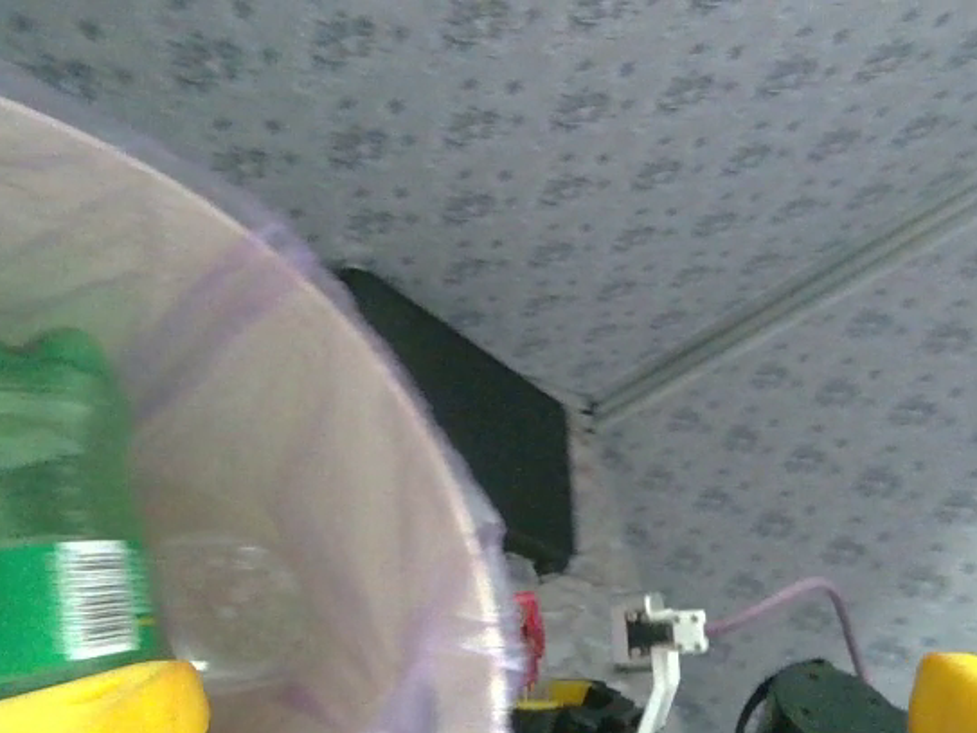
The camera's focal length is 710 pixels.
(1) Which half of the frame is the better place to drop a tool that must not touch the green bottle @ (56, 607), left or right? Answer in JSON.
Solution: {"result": "right"}
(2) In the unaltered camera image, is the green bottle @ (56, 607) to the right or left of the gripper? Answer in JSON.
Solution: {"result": "left"}
